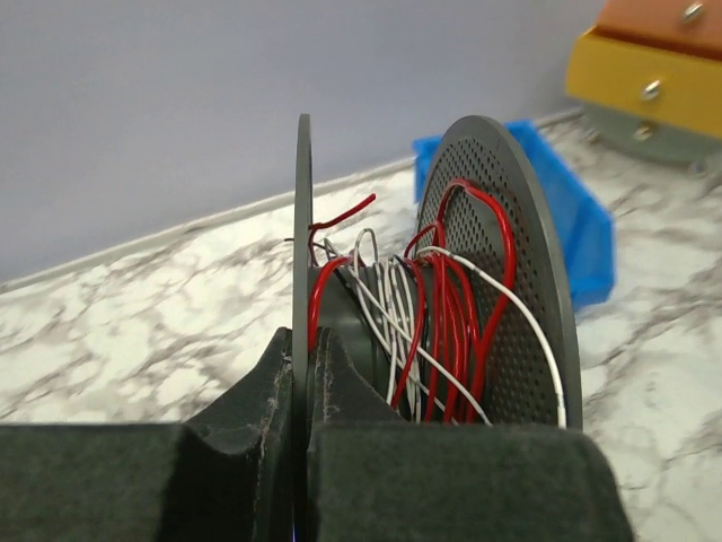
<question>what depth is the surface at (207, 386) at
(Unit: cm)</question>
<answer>53 cm from the camera.</answer>
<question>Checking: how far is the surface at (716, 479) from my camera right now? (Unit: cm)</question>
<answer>Estimated at 43 cm.</answer>
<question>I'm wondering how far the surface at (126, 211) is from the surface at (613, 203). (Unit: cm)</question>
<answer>Around 68 cm, point to point.</answer>
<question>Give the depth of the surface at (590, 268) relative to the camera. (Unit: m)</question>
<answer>Its depth is about 0.54 m.</answer>
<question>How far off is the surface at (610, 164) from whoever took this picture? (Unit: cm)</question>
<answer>About 74 cm from the camera.</answer>
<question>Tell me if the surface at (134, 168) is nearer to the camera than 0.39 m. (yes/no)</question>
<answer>No.</answer>
